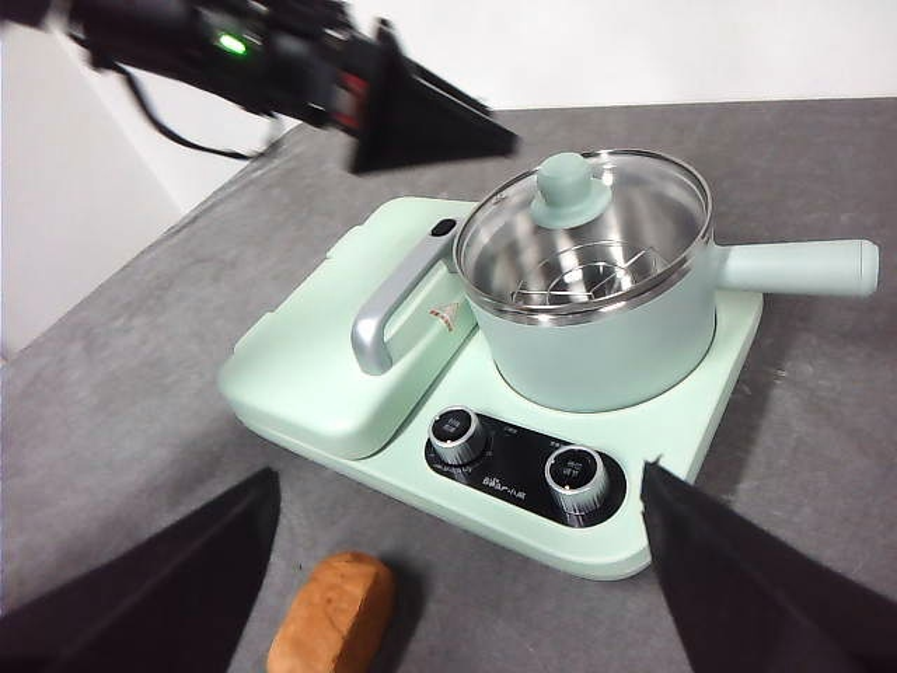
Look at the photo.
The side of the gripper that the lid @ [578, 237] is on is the right.
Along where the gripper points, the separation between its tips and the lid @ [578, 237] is 0.272 meters.
